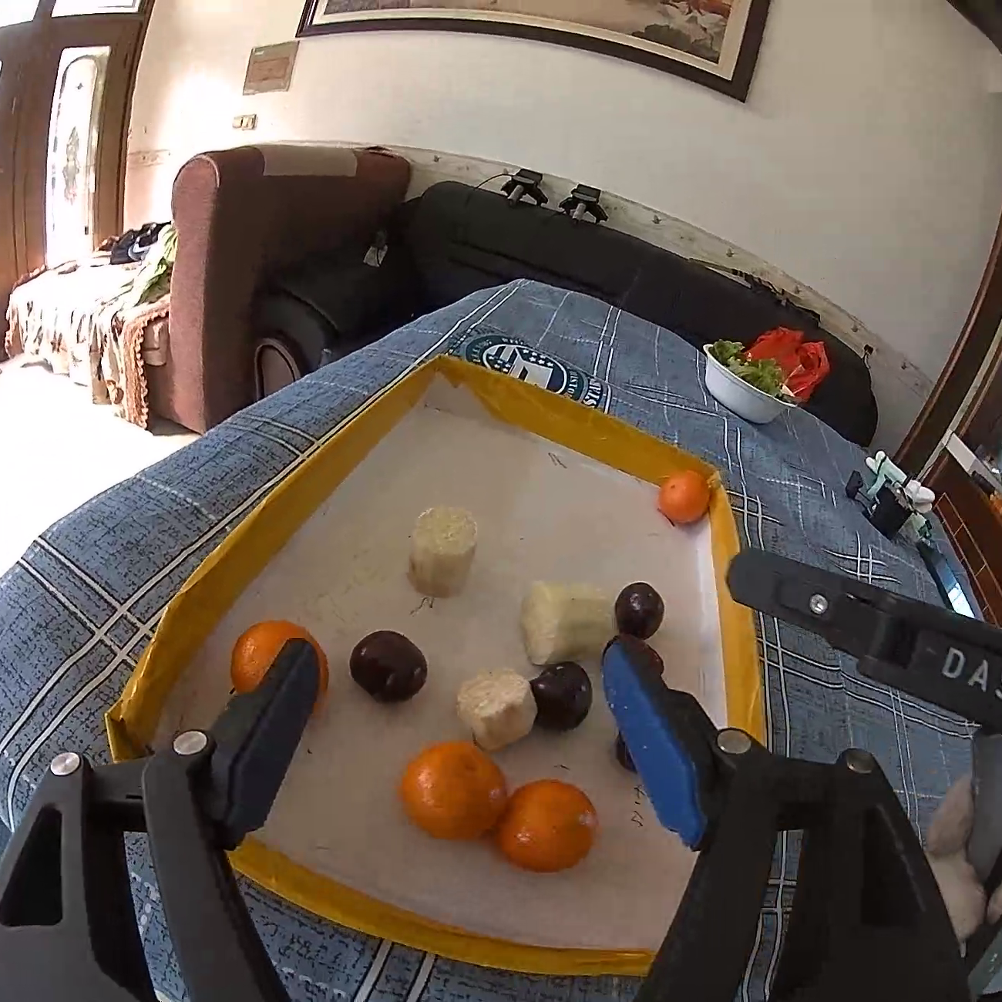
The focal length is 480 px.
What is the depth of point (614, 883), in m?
0.14
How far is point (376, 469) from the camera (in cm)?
27.5
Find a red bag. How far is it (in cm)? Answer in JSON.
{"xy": [805, 363], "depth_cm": 92.9}
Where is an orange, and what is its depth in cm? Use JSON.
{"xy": [454, 791], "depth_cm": 13.0}
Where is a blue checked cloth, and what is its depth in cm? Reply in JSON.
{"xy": [81, 624], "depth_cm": 15.1}
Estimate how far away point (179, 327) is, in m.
1.13
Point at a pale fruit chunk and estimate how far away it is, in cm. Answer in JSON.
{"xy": [445, 533], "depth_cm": 21.3}
